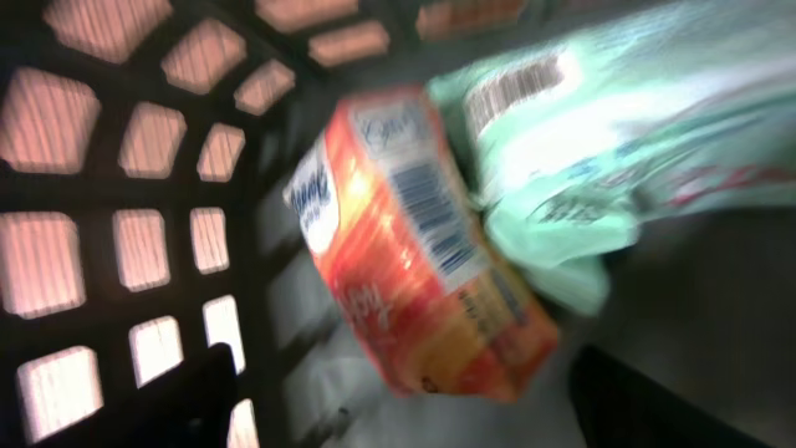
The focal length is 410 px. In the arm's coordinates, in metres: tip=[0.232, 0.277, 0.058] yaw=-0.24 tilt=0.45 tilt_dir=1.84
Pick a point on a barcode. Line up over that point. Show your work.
Barcode: at (526, 81)
Spot straight below the gripper: (397, 367)
Gap right in the image ≈ 0.028 m
Gap up in the image ≈ 0.069 m
Image right, in the arm's axes = (cos(yaw), sin(yaw)) = (cos(-0.24), sin(-0.24)) = (0.971, -0.238)
Image up, in the arm's axes = (-sin(yaw), cos(yaw)) = (0.238, 0.971)
Move = gap right × image right + gap up × image up = 0.028 × (0.971, -0.238) + 0.069 × (0.238, 0.971) = (0.044, 0.060) m
Target = tip + move = (0.232, 0.277) + (0.044, 0.060) = (0.276, 0.337) m
Distance to move = √(0.044² + 0.060²) = 0.074 m
Lined up before moving (within 0.02 m)? 0.074 ≥ 0.02, so no
